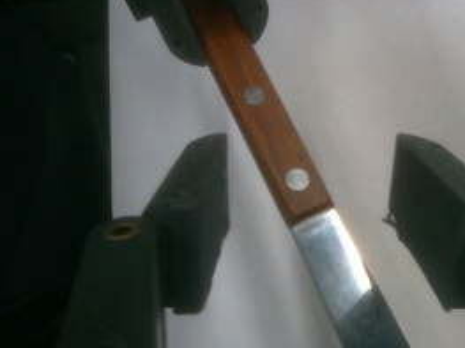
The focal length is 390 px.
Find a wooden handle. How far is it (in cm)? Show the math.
Position in the image: (259, 112)
Edges: (225, 97), (268, 76)
Span in the image = sqrt((268 - 225)^2 + (97 - 76)^2) = 48 px
True span: about 1.4 cm
Distance = focal length * true span / span in the image = 390 * 1.4 / 48 = 11.4 cm
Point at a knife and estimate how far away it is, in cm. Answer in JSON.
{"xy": [359, 315], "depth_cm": 7.7}
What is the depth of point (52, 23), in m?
0.294
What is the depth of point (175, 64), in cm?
16.8
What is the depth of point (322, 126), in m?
0.161
